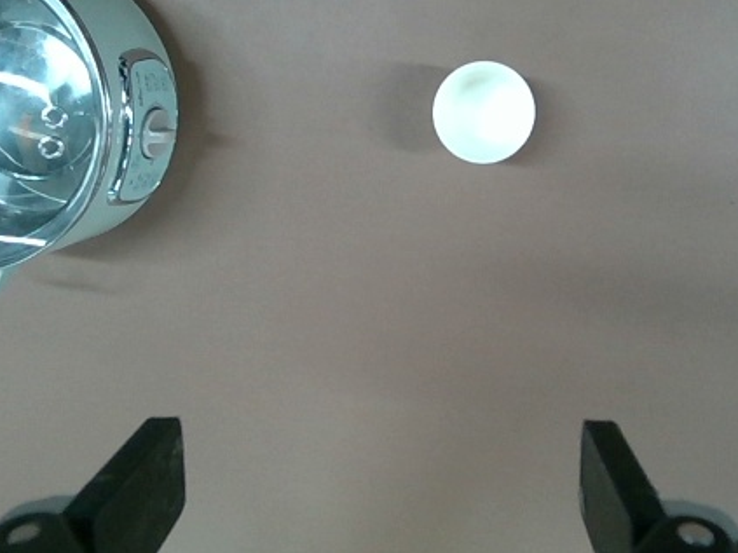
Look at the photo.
Prompt: If someone blew on the pot at (21, 98) from the side facing away from the middle of the photo, which way would it drift in the image, right or left?
Response: right

Prompt: If the pot at (21, 98) were knocked straight sideways toward the closer of the photo's left and right edges, which edge would it head for, right or left?
Response: left

